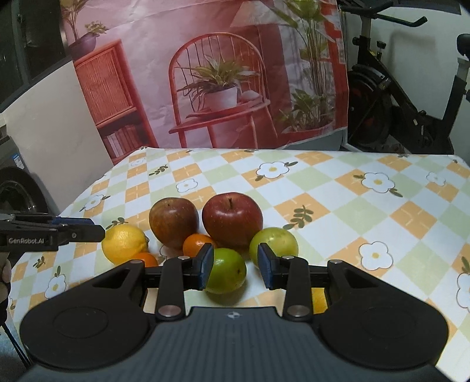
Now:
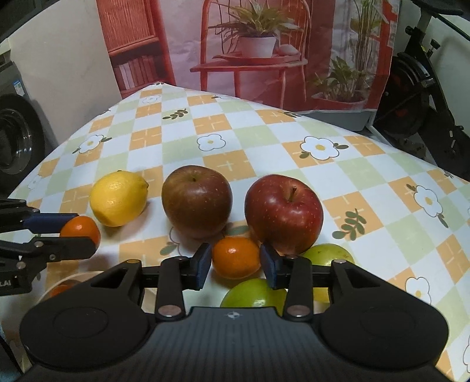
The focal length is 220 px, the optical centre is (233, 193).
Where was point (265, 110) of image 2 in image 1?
[228, 152]
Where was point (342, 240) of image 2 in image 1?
[291, 230]
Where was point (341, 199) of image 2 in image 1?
[290, 201]
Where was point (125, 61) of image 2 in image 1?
[111, 132]
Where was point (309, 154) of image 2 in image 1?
[263, 176]
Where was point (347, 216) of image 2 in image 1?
[296, 212]
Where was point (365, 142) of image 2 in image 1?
[314, 155]
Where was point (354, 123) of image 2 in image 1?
[329, 146]
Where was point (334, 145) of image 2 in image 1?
[285, 164]
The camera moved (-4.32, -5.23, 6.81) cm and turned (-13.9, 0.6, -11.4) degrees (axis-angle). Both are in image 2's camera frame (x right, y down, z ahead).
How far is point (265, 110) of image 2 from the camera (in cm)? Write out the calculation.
In image 1: (228, 152)
Lens distortion: too large to triangulate
Depth by eye: about 37.3 cm
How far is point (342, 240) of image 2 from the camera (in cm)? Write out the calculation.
In image 1: (291, 230)
Lens distortion: too large to triangulate
Depth by eye: about 19.4 cm
